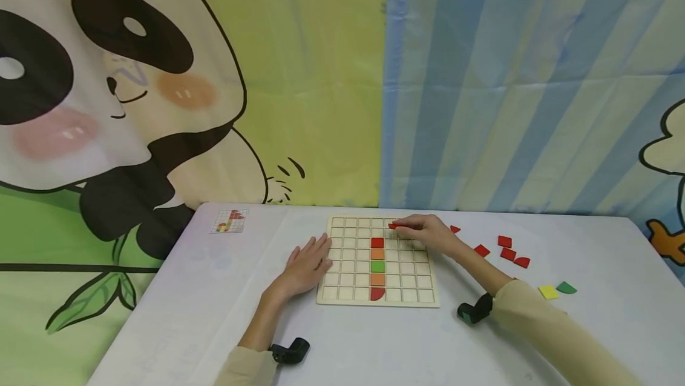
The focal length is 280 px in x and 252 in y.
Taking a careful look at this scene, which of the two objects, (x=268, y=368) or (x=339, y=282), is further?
(x=339, y=282)

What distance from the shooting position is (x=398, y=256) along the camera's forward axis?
0.565 meters

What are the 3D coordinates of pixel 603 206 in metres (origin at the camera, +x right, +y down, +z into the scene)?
(0.594, 0.035, 0.615)

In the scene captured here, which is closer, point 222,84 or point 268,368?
point 268,368

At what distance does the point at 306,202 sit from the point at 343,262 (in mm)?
191

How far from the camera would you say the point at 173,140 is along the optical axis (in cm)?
56.5

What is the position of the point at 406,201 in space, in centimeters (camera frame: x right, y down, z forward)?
(14.2, 2.1, 62.3)

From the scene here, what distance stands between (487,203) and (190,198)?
2.314 feet

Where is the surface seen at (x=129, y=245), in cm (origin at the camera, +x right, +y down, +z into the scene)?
(-39.3, 10.9, 54.7)

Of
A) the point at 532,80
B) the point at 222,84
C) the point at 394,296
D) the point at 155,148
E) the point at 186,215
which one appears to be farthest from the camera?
the point at 186,215

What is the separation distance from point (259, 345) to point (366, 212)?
35.7 cm

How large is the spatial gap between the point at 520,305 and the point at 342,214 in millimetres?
383

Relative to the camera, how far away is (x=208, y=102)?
1.609ft

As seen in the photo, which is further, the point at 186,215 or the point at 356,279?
the point at 186,215

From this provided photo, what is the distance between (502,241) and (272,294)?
0.467 metres

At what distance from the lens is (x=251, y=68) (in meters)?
0.423

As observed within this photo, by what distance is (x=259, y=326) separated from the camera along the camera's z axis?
42.4cm

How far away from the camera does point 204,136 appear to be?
556 millimetres

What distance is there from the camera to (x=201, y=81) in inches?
18.24

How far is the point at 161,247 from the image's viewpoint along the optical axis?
0.602 meters

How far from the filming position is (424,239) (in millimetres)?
502

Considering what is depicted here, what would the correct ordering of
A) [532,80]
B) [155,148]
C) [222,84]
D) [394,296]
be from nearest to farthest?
[532,80], [222,84], [394,296], [155,148]

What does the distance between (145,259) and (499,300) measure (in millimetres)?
635
